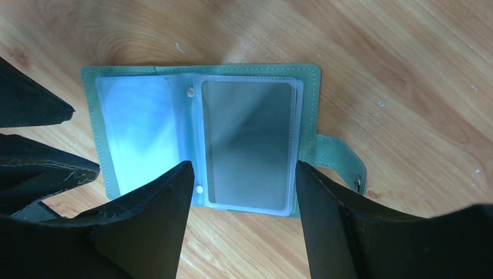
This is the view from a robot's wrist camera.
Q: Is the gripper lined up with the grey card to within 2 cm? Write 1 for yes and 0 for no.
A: 1
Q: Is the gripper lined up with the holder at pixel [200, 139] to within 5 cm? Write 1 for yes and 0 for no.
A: 1
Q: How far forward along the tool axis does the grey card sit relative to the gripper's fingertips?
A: 1.9 cm.
